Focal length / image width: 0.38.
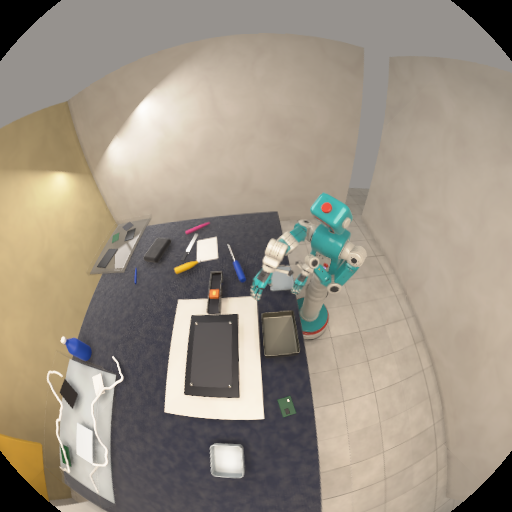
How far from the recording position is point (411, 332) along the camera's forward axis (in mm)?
1420

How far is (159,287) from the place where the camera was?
1130 millimetres

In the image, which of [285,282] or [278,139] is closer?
[285,282]

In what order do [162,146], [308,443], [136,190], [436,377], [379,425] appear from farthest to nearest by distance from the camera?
1. [136,190]
2. [162,146]
3. [436,377]
4. [379,425]
5. [308,443]

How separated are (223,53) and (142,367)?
2.558 m

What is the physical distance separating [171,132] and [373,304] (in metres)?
2.834

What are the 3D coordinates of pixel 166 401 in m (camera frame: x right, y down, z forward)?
(-0.418, 0.679, 0.658)

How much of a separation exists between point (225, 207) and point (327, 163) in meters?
1.426

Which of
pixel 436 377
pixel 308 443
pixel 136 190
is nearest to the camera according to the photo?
pixel 308 443

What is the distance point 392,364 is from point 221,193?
2.664 metres

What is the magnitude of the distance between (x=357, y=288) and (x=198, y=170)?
2.239 metres

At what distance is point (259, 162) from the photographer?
6.743ft

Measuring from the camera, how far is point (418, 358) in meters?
1.222

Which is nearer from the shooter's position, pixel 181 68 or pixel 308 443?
pixel 308 443

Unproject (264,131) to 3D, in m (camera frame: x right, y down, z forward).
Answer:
(0.091, -1.334, 1.782)

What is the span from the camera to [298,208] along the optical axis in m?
2.553

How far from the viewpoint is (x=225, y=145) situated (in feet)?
6.163

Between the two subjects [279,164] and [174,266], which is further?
[279,164]

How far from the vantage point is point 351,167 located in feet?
6.842

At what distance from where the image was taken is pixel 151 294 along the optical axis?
109.4 centimetres

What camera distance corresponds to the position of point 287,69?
126.0 cm

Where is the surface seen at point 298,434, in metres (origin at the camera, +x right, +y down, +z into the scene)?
(0.179, 0.750, 0.556)

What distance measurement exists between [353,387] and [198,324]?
4.433 feet
